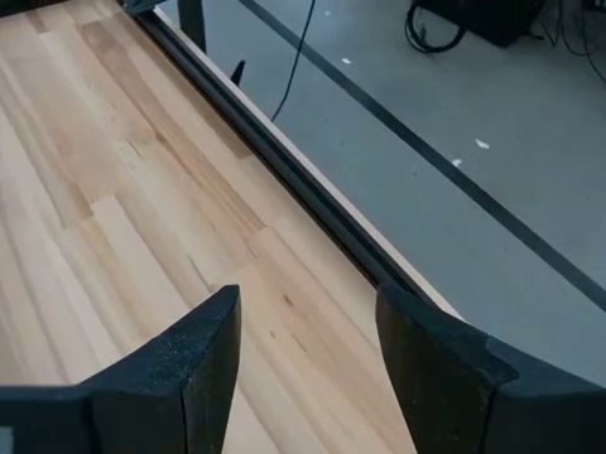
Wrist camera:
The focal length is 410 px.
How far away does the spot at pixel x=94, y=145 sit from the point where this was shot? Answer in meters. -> 0.385
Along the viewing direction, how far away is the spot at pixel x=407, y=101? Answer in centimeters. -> 187.5
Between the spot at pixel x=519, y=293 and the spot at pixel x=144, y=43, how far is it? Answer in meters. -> 1.340
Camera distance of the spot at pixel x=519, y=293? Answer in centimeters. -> 137.7
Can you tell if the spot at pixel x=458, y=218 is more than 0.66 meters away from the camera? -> Yes
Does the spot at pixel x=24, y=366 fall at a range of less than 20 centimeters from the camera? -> No
